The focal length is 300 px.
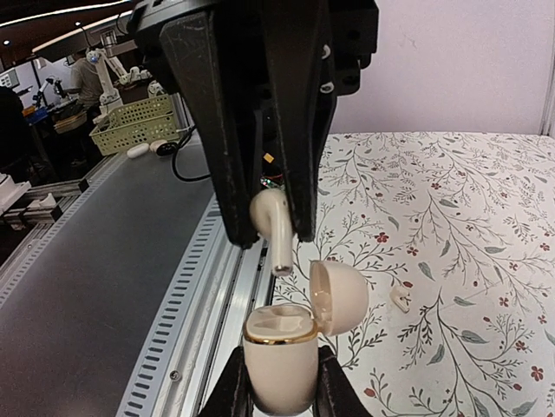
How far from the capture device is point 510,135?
22.42 inches

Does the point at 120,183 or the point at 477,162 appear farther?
the point at 120,183

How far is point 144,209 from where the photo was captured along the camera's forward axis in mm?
509

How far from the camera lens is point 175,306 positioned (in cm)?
32.3

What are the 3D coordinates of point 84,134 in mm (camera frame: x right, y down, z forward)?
(-2202, -820, 2798)

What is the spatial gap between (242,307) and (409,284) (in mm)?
189

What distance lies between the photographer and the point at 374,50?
0.373ft

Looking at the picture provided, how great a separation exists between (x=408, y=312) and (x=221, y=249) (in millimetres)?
249

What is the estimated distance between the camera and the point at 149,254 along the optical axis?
40.5 centimetres

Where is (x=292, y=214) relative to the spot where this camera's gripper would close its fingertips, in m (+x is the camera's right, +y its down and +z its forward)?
(0.003, -0.050, -0.010)

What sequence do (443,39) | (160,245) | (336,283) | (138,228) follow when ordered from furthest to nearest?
(443,39) > (138,228) > (160,245) > (336,283)

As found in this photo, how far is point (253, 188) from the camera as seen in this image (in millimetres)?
97

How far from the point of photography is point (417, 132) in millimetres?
619

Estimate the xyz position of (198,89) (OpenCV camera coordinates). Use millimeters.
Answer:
(-24, -35, 83)

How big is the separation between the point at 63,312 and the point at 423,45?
856 mm

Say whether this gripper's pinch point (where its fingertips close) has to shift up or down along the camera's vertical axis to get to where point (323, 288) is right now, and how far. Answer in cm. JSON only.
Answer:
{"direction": "up", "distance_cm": 3.0}

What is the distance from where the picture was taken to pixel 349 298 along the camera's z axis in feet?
0.242

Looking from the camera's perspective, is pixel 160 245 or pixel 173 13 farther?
pixel 160 245

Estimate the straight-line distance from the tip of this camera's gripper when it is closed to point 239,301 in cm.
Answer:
23.8

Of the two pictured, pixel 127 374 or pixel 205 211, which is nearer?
pixel 127 374

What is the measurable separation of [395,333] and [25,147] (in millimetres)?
3507

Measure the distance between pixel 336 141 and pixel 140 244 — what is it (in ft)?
1.461

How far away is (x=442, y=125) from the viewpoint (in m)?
0.662

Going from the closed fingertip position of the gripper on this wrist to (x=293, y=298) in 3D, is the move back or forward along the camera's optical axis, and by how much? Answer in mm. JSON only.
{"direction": "forward", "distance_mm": 222}

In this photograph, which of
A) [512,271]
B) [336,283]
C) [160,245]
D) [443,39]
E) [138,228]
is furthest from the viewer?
[443,39]

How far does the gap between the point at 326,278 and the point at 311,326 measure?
0.046 feet

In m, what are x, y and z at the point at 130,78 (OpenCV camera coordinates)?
(-0.626, -0.540, 1.065)
